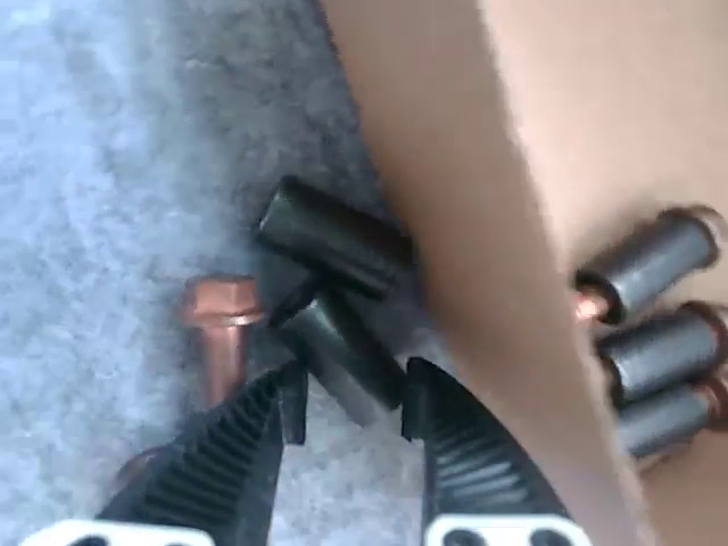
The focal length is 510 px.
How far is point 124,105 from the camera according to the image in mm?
111

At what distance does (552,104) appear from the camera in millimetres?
135

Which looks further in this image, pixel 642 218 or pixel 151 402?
pixel 642 218

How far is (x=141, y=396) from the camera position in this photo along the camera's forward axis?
0.12 m

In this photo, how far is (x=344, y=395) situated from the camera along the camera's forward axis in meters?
0.12

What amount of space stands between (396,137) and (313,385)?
0.06 m

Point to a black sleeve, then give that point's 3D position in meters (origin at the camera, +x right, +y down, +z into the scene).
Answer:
[341,340], at (-0.007, 0.015, 0.113)

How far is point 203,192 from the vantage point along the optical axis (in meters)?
0.12

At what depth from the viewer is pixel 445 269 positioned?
0.11 m

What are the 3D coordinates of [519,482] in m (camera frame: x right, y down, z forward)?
(0.024, 0.034, 0.084)

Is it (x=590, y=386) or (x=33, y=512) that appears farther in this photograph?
(x=33, y=512)

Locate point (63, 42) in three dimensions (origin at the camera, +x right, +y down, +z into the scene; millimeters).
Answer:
(-65, -48, 107)

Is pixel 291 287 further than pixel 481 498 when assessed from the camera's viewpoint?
Yes

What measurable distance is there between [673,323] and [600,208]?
0.04 m

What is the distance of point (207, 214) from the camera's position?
0.12 metres

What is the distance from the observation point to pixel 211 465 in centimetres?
8.8

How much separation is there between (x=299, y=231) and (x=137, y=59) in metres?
0.05

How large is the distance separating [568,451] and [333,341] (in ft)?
0.17
